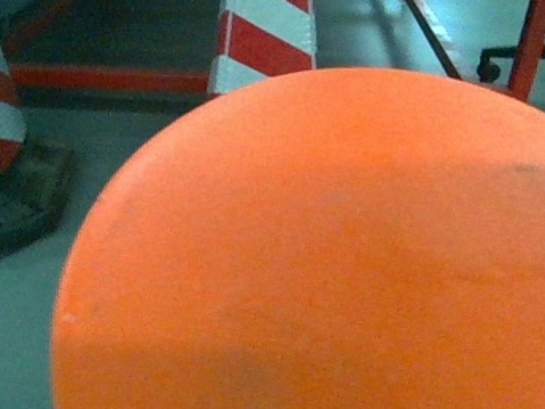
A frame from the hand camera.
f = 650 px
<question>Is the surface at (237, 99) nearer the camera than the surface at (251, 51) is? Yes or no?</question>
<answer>Yes.</answer>
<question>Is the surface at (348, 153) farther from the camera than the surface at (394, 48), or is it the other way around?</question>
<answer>surface at (394, 48)</answer>
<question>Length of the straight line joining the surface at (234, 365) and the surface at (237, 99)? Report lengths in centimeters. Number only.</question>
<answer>4.0</answer>
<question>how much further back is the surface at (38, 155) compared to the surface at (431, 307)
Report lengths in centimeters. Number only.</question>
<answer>112.1</answer>
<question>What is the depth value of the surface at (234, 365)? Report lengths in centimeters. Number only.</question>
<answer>7.1</answer>
